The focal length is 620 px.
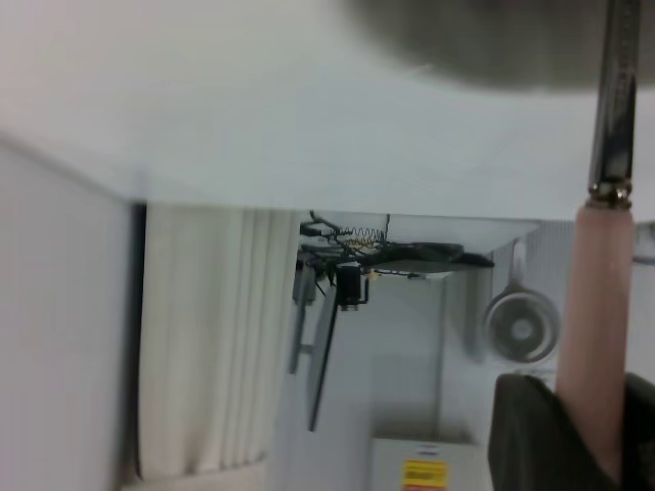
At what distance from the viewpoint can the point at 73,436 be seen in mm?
618

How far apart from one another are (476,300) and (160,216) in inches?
66.50

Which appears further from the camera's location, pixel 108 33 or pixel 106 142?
pixel 106 142

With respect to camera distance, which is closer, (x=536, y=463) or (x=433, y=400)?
(x=536, y=463)

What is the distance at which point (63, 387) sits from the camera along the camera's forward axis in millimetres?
590

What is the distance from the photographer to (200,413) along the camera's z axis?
0.737m

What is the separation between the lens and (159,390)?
0.731 meters

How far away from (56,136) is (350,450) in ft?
6.420

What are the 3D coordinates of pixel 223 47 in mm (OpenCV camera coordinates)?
(-48, -100, 306)

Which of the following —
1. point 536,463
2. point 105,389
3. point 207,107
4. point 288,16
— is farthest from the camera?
point 105,389

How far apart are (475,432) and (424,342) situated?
13.91 inches

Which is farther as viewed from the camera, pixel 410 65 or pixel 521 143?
pixel 521 143

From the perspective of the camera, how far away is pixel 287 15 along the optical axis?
27.1 centimetres

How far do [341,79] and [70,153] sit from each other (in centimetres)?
31.3

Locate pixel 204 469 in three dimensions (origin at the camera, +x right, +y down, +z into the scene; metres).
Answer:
(-0.139, 0.257, 0.737)

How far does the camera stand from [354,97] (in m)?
0.353

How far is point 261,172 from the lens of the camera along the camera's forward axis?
541 millimetres

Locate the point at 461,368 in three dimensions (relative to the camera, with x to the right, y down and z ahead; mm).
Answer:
(498, 424, 2240)

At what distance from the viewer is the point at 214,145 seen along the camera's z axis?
1.555 feet

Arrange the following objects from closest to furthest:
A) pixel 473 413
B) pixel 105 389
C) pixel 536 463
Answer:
pixel 536 463 → pixel 105 389 → pixel 473 413

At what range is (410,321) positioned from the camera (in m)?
2.293

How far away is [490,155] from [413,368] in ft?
6.313

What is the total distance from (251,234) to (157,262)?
0.119 meters
